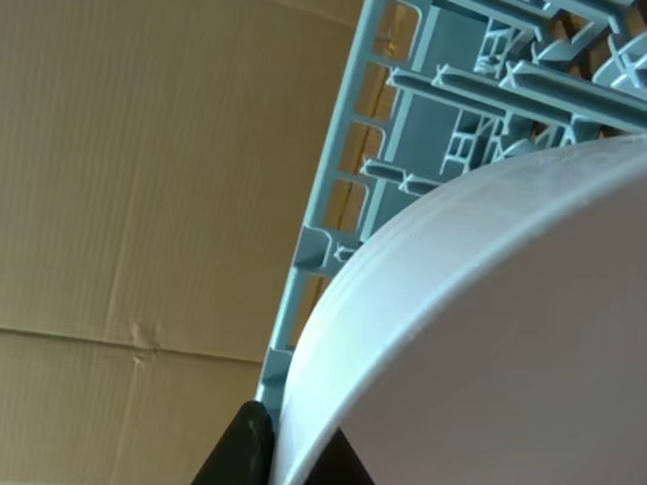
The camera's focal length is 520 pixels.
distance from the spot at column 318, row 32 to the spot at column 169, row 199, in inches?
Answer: 8.8 inches
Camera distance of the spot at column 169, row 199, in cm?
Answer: 52.1 centimeters
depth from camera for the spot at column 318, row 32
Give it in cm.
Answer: 51.6 centimeters
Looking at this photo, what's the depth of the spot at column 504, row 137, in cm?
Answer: 32.0 centimeters
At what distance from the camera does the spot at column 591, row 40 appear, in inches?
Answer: 11.2 inches
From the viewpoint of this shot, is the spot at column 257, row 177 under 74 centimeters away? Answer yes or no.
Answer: Yes
